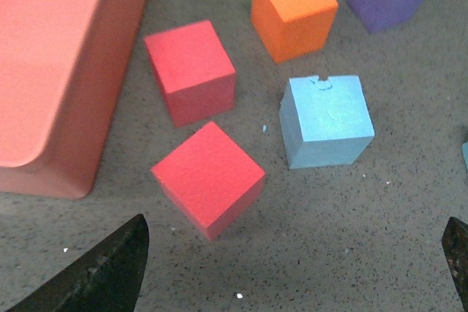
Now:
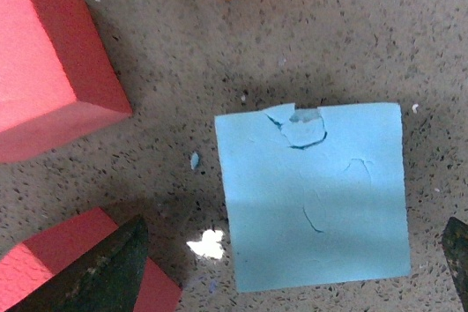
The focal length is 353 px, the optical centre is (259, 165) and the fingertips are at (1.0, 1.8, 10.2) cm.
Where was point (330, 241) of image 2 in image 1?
[338, 122]
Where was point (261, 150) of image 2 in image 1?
[308, 90]
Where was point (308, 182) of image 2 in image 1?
[327, 101]
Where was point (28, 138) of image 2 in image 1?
[202, 98]
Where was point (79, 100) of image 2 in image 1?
[235, 76]
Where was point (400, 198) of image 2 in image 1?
[364, 107]
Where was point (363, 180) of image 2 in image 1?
[349, 101]
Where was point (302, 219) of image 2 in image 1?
[326, 114]
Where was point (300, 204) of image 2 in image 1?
[325, 108]
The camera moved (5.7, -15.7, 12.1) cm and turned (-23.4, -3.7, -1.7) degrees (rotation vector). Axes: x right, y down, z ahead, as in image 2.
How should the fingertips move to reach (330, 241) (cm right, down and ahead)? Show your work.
Match in image 1: (338, 122)
Lens distortion: small
Without the rotation = (338, 122) rotated by (23.4, 3.7, 1.7) degrees = (380, -41)
Disparity in y = -41 − 241 = -282 px
Pixels from centre = -41 − 165 = -206 px
Depth = (focal length × move down − pixels from centre × move ahead) / disparity = (353 × (-15.7) − (-206) × 12.1) / (-282) = (-5542.1 − (-2492.6)) / (-282) = -3049.5 / (-282) = 10.8 cm
Right of the camera = (x − centre x) × depth / focal length = (330 − 259) × 10.8 / 353 = 2.2 cm
Down from the camera = (y − centre y) × depth / focal length = (241 − 165) × 10.8 / 353 = 2.3 cm
Offset = (right, down, depth) − fingertips = (2.2, 2.3, 10.8) − (1.0, 1.8, 10.2) = (1.2, 0.5, 0.6) cm
Would closing now pinch that exact spot? yes
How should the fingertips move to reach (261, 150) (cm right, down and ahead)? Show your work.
Match in image 1: (308, 90)
Lens distortion: small
Without the rotation = (308, 90) rotated by (23.4, 3.7, 1.7) degrees = (349, -86)
Disparity in y = -86 − 150 = -236 px
Pixels from centre = -86 − 165 = -251 px
Depth = (focal length × move down − pixels from centre × move ahead) / disparity = (353 × (-15.7) − (-251) × 12.1) / (-236) = (-5542.1 − (-3037.1)) / (-236) = -2505 / (-236) = 10.6 cm
Right of the camera = (x − centre x) × depth / focal length = (261 − 259) × 10.6 / 353 = 0.1 cm
Down from the camera = (y − centre y) × depth / focal length = (150 − 165) × 10.6 / 353 = -0.5 cm
Offset = (right, down, depth) − fingertips = (0.1, -0.5, 10.6) − (1.0, 1.8, 10.2) = (-0.9, -2.3, 0.4) cm
Would closing now pinch that exact spot? no
